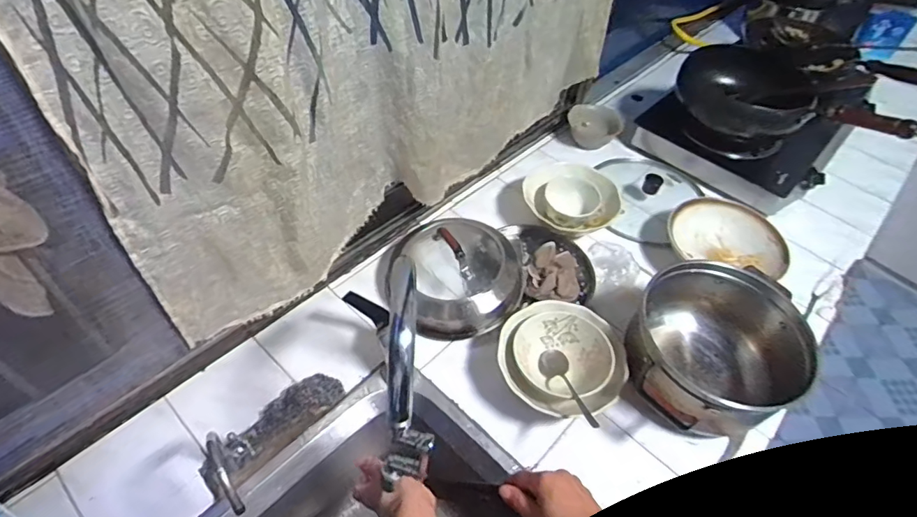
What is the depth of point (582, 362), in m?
0.725
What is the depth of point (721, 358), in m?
0.710
